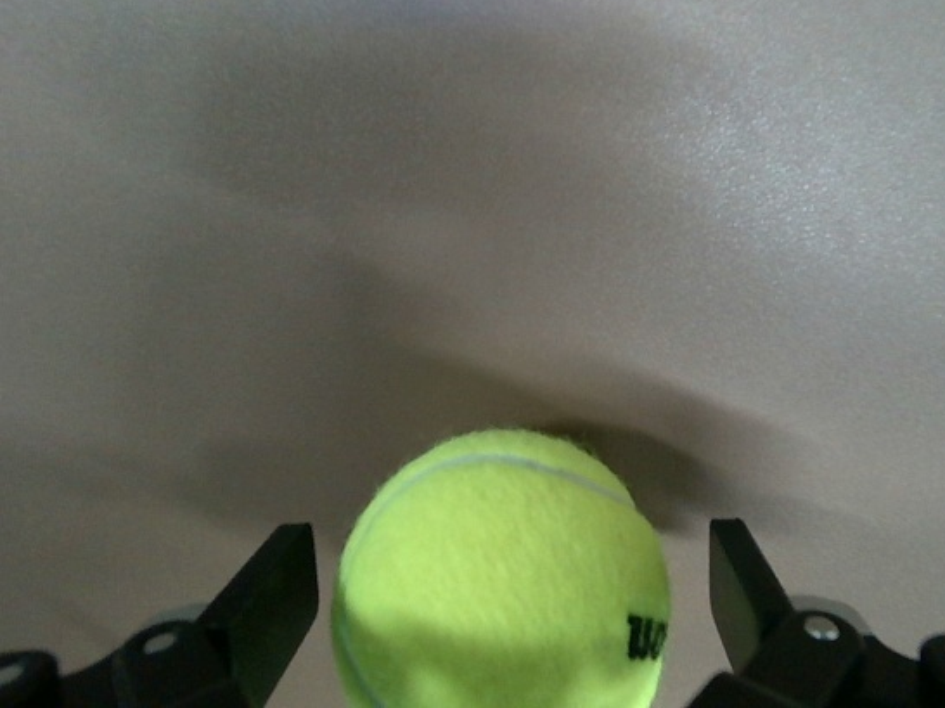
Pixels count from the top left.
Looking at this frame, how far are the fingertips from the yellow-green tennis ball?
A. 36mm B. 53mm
B.
